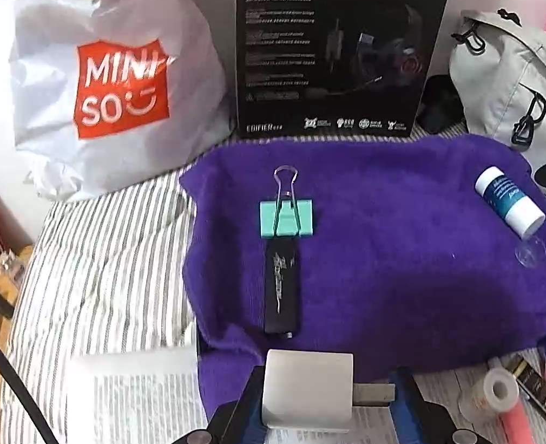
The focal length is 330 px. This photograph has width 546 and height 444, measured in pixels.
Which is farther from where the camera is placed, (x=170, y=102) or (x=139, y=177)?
(x=139, y=177)

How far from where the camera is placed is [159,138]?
29.4 cm

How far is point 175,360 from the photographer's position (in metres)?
0.20

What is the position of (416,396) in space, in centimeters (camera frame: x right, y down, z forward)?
(4.2, 5.2, 8.3)

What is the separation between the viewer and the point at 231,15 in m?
0.29

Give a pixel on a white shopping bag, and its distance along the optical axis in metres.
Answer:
(114, 77), 0.232 metres

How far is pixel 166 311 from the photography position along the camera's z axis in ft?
0.75

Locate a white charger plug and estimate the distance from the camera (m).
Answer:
[309, 391], 0.091 m

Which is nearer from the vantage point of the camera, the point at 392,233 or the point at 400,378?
the point at 400,378

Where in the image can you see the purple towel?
(390,250)

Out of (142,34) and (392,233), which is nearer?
(142,34)

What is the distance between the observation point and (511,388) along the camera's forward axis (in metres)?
0.14

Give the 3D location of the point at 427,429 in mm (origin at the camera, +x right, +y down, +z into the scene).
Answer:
(39, 53, 67)

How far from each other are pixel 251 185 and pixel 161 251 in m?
0.10

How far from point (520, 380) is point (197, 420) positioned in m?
0.22

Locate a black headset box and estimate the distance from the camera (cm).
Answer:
(336, 39), 30.1 cm

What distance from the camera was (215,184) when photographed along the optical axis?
27.1 centimetres

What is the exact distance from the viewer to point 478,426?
153 mm

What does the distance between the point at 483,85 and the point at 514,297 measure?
0.26 meters

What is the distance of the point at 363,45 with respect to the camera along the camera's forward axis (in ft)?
1.00

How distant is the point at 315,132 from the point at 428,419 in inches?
13.68
